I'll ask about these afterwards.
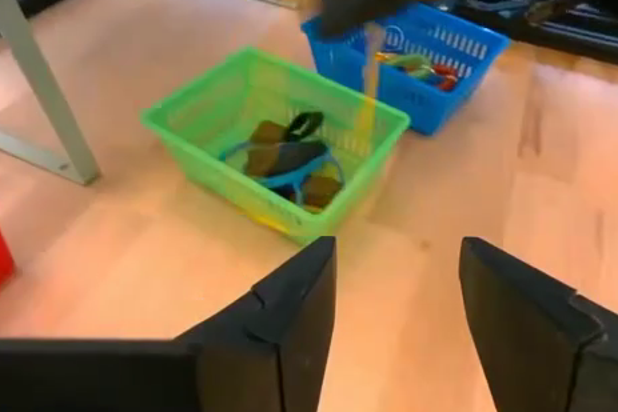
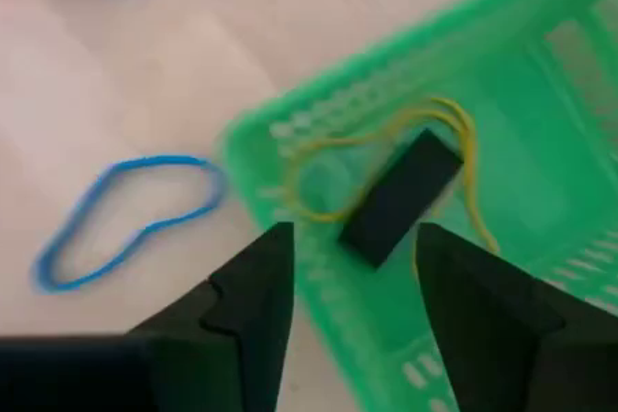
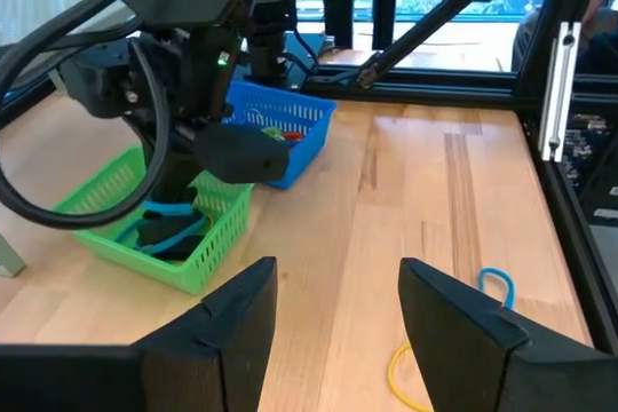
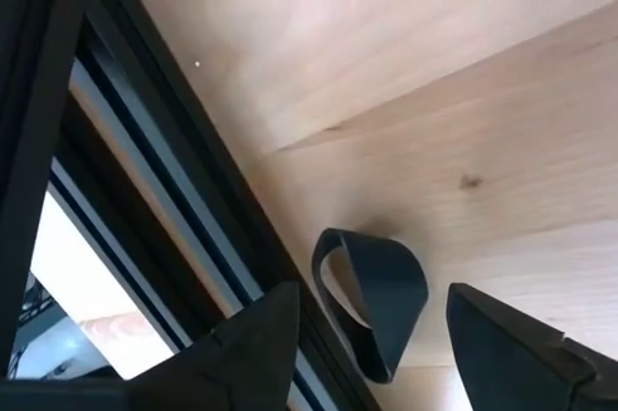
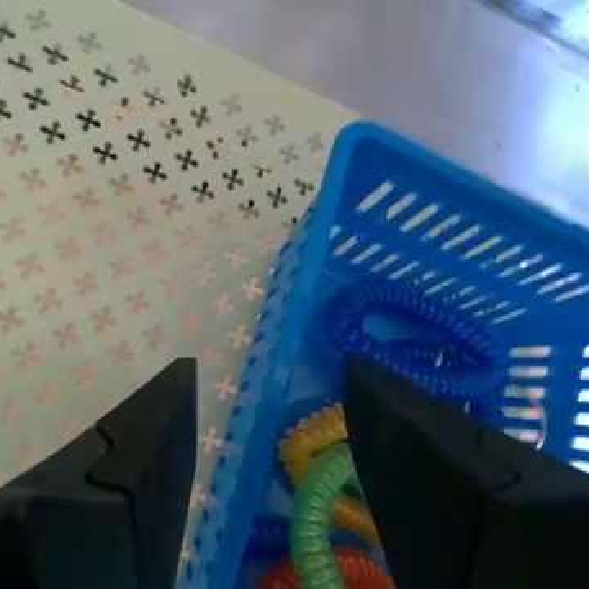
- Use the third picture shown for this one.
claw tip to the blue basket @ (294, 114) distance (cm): 36.8
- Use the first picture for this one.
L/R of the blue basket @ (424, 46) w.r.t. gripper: right
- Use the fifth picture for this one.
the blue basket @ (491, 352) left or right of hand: right
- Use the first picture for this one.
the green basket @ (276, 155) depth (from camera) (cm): 31.5
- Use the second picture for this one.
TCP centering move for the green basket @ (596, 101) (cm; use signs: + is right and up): 10.4, 1.7
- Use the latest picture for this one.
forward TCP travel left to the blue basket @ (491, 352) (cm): 6.5
